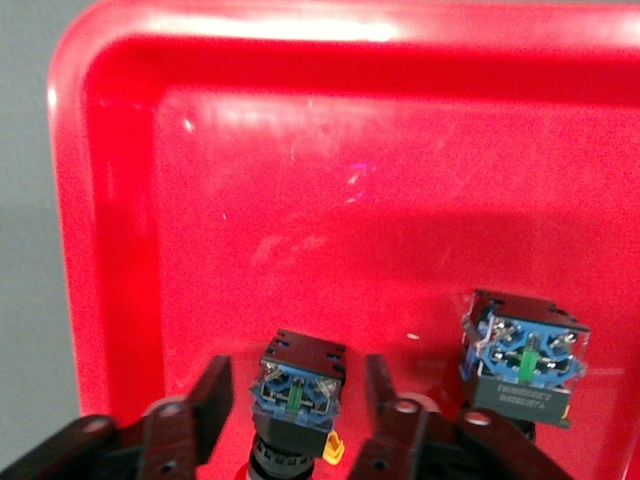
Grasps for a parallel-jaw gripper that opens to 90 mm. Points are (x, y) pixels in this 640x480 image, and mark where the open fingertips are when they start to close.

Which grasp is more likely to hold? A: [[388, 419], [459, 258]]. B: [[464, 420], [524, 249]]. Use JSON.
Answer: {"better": "B", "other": "misses"}

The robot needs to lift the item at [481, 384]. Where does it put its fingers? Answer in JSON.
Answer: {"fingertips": [[424, 313], [598, 368]]}

